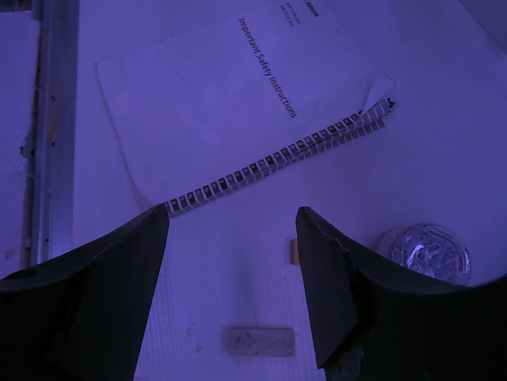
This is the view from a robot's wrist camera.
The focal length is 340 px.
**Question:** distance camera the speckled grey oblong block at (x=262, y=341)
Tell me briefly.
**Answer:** It's roughly 273 mm from the lens.

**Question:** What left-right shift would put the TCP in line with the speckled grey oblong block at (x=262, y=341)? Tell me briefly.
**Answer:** Maybe 20 mm to the right.

